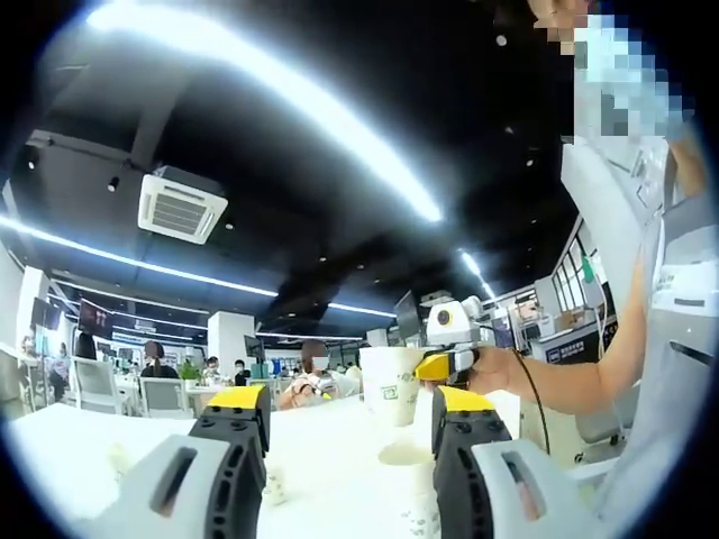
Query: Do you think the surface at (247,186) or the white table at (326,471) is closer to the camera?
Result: Between the surface at (247,186) and the white table at (326,471), the one that comes first in depth is the white table at (326,471).
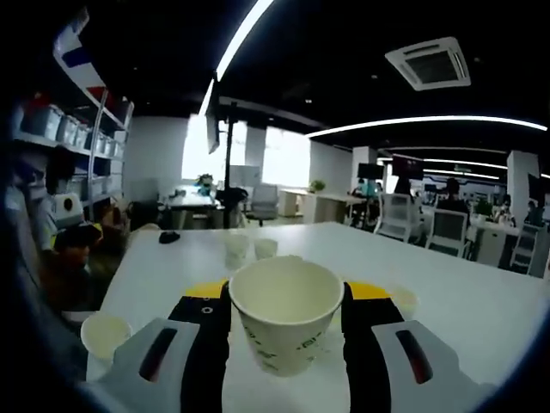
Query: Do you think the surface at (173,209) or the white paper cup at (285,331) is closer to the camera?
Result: Between the surface at (173,209) and the white paper cup at (285,331), the one that comes first in depth is the white paper cup at (285,331).
